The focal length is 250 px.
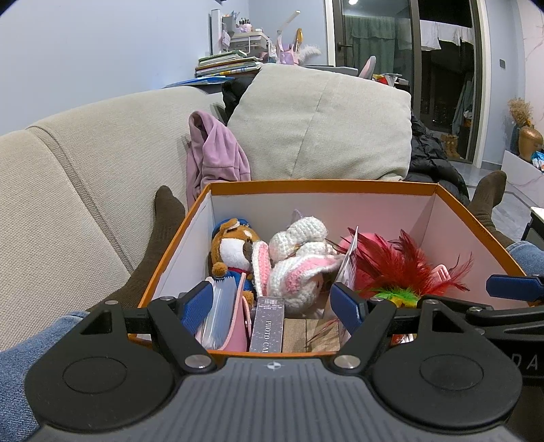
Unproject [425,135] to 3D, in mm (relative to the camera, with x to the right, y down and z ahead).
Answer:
(412, -250, 571)

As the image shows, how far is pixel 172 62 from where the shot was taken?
75.8 centimetres

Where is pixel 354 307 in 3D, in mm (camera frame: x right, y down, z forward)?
(35, 34, 103)

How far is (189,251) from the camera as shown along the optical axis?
0.21 meters

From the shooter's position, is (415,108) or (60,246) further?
(415,108)

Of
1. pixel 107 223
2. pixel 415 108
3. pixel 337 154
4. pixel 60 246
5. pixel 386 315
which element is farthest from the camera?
pixel 415 108

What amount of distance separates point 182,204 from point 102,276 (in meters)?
0.19

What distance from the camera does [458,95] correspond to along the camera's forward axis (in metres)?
2.25

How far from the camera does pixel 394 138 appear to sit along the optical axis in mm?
462

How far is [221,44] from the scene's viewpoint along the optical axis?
105.9cm

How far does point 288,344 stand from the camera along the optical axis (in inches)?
6.81

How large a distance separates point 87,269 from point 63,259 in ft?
0.12

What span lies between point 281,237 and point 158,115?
1.216 feet

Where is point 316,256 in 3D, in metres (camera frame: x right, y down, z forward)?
(0.038, 0.026, 0.230)

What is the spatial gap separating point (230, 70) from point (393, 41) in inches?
87.64

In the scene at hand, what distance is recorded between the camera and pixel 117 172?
1.028 feet

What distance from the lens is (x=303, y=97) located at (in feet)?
1.65

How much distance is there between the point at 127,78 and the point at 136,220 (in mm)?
531

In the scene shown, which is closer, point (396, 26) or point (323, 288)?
point (323, 288)

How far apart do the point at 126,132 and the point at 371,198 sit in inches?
14.90

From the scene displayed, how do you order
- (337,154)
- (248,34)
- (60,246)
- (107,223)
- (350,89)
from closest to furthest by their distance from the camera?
(60,246), (107,223), (337,154), (350,89), (248,34)

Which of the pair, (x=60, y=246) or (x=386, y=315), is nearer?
(x=386, y=315)

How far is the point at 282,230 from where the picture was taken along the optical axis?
30.3 cm
